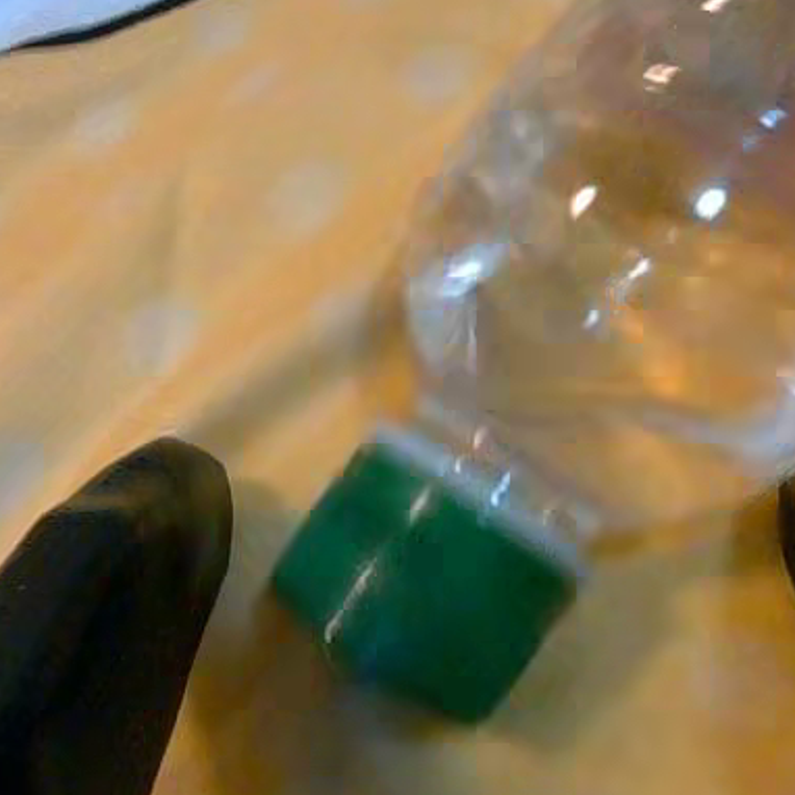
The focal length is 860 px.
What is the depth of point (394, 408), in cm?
10.8
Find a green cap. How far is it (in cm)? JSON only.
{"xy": [425, 581], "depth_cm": 8.9}
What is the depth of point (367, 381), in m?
0.111
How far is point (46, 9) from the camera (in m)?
0.166
